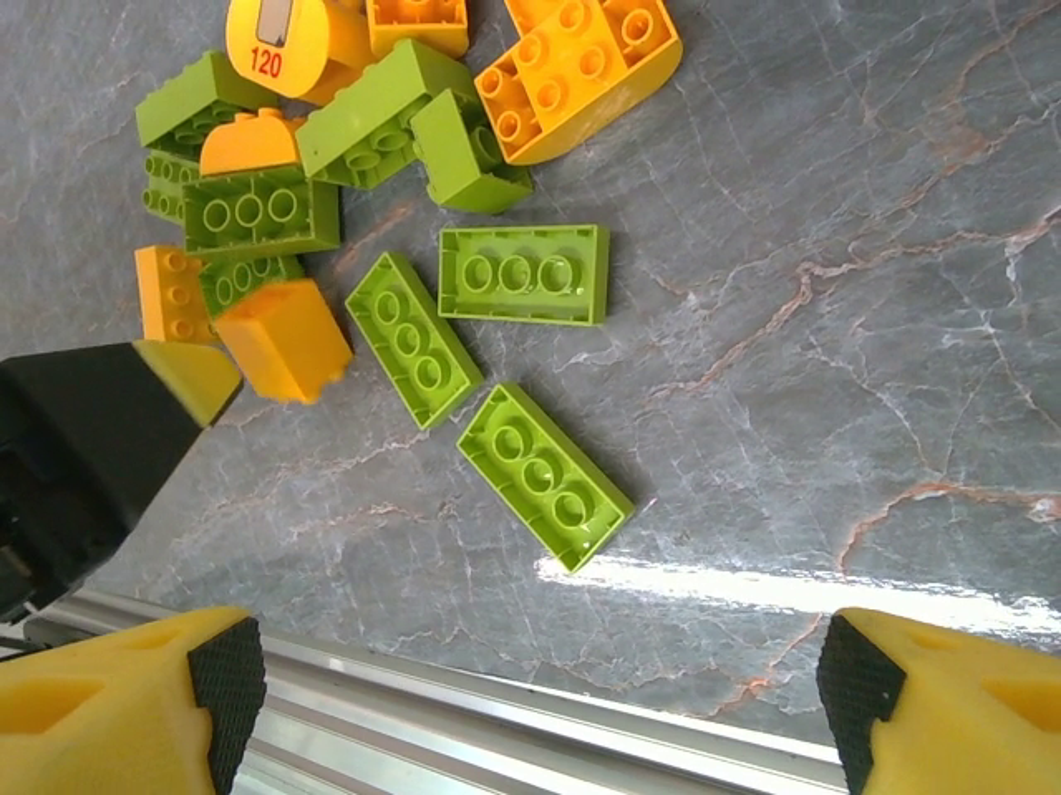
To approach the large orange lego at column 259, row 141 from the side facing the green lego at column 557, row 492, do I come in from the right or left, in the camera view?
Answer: right
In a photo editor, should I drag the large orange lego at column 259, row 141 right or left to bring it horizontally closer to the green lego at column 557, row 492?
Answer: right
